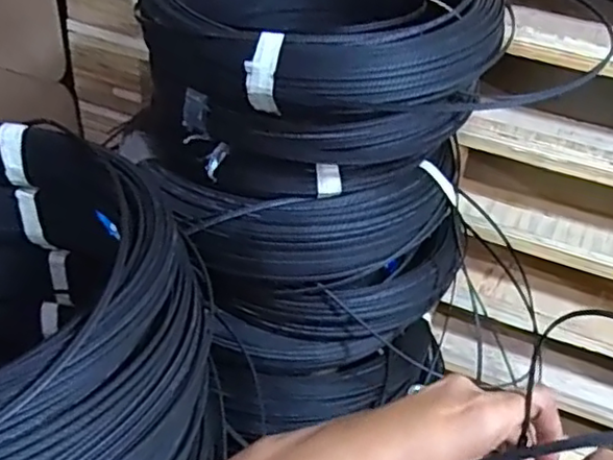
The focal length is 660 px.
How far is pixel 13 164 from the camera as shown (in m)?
0.48

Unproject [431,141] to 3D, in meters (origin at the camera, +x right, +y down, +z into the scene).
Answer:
(0.112, -0.077, 0.575)

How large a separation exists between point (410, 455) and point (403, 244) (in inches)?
11.37

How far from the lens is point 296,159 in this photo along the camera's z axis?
21.51 inches

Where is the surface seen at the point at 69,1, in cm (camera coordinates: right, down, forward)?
(-32.6, -31.9, 98.2)

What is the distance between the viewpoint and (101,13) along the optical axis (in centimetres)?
98.5

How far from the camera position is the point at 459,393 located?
34.5 cm

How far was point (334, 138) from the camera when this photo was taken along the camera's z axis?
0.53m

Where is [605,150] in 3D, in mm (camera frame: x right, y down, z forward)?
(341, -90, 723)

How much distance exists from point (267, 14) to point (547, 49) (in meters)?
0.31

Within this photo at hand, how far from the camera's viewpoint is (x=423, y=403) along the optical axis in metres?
0.34

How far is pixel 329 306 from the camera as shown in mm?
599

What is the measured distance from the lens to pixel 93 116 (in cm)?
109.2

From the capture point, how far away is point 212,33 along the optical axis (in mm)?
498
